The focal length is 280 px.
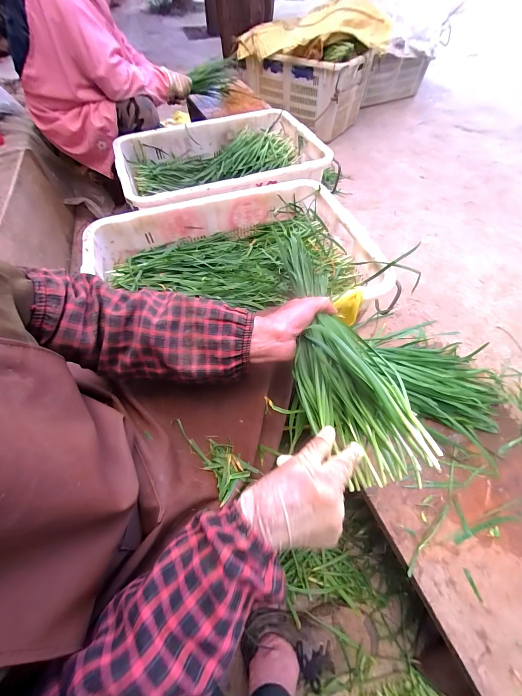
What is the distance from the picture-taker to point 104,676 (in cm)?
18.8

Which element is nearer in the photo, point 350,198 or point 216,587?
point 216,587

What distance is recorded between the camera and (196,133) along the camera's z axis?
1.020m

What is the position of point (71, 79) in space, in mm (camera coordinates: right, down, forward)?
(-613, -869, 888)

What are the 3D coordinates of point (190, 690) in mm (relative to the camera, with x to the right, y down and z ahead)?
(-50, 240, 195)

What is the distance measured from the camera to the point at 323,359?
355 mm

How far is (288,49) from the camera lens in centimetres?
136.7

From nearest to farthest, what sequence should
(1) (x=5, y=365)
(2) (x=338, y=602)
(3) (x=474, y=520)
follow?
(1) (x=5, y=365) → (3) (x=474, y=520) → (2) (x=338, y=602)

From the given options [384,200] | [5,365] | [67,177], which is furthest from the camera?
[384,200]

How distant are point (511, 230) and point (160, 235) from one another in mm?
1520

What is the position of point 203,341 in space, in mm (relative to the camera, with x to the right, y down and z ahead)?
(-72, -9, 347)

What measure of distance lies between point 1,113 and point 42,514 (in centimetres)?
153.4

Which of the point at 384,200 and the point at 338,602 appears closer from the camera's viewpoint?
the point at 338,602

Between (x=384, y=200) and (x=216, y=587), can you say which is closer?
(x=216, y=587)

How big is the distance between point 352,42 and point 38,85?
1397 mm

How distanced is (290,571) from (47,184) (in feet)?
5.046

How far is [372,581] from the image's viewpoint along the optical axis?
618 mm

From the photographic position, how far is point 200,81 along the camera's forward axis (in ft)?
3.814

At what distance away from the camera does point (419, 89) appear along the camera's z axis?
6.635ft

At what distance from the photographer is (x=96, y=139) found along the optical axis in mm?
1005

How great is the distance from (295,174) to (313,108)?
108.2 centimetres

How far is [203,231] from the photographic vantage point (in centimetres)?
83.8

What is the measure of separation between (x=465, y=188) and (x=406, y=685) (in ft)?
6.087
